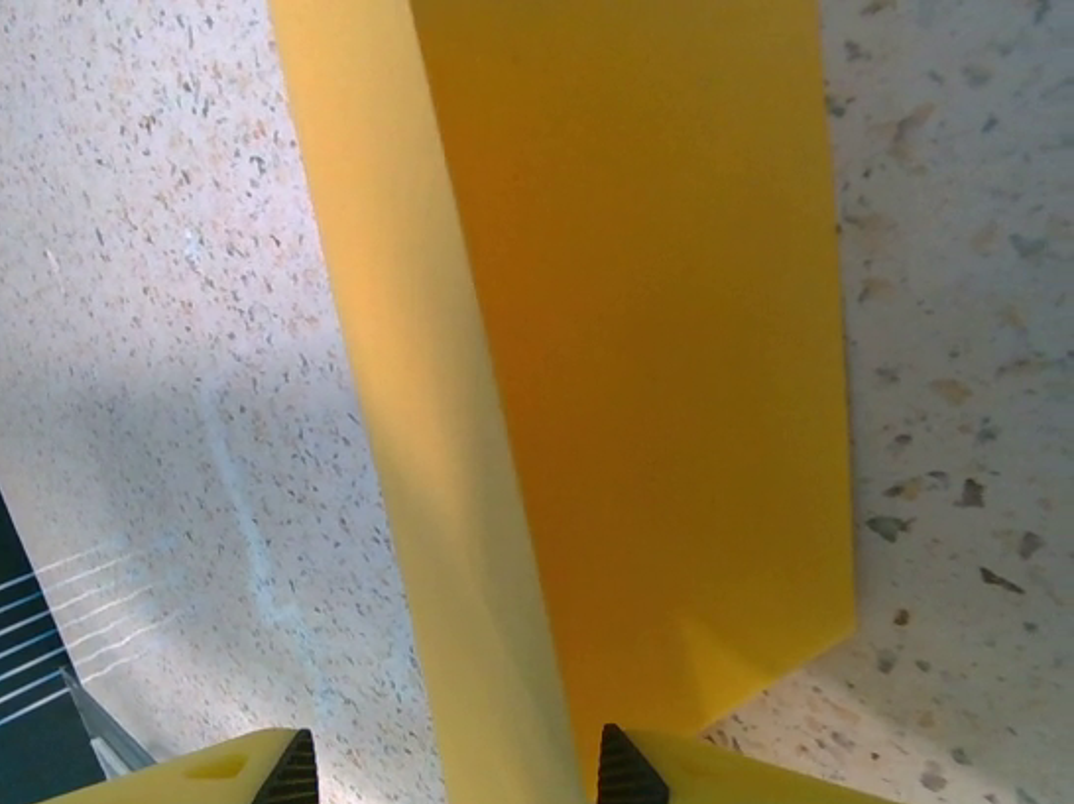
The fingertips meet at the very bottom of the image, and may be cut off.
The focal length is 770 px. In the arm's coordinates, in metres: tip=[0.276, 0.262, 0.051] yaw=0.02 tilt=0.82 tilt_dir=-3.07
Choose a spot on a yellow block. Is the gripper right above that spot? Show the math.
Yellow block: at (573, 195)
Where the gripper would land: (667, 607)
Gap right in the picture ~ -0.001 m
Gap up in the picture ~ 0.063 m
Picture right, in the arm's axes = (cos(yaw), sin(yaw)) = (cos(0.02), sin(0.02)) = (1.000, 0.020)
Picture up, in the arm's axes = (-sin(yaw), cos(yaw)) = (-0.020, 1.000)
Move = gap right * picture right + gap up * picture up = -0.001 * (1.000, 0.020) + 0.063 * (-0.020, 1.000) = (-0.002, 0.063) m
New position = tip + move = (0.276, 0.262) + (-0.002, 0.063) = (0.274, 0.325) m
Distance to move = sqrt((-0.002)**2 + 0.063**2) = 0.063 m
Lined up (within 0.02 m)? 0.063 >= 0.02, so no
